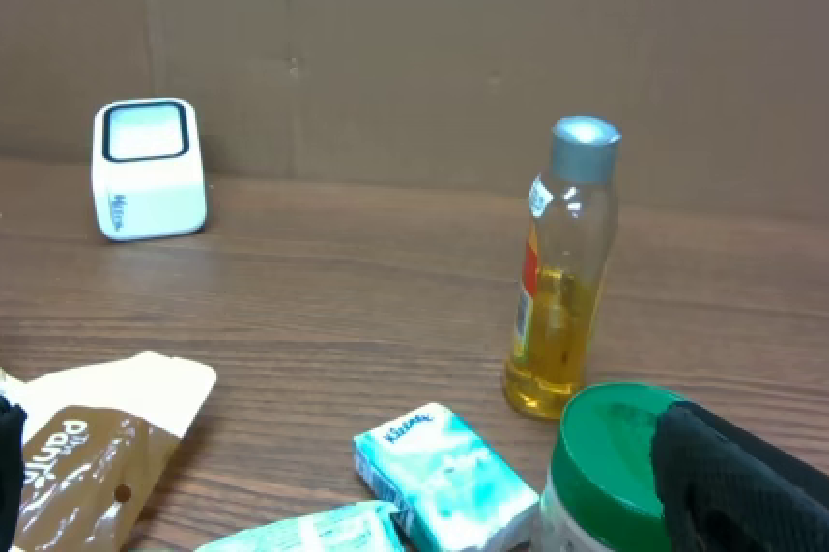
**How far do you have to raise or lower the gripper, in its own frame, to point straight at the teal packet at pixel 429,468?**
155 millimetres down

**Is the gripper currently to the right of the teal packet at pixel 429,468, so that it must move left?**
No

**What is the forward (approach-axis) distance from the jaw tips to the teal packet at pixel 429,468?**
135 millimetres

